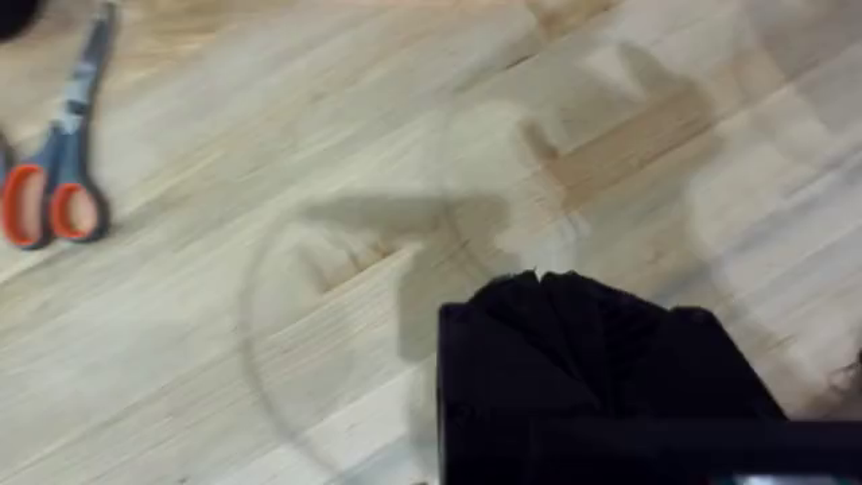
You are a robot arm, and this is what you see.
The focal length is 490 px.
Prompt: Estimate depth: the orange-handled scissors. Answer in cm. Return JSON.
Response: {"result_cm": 39.1}

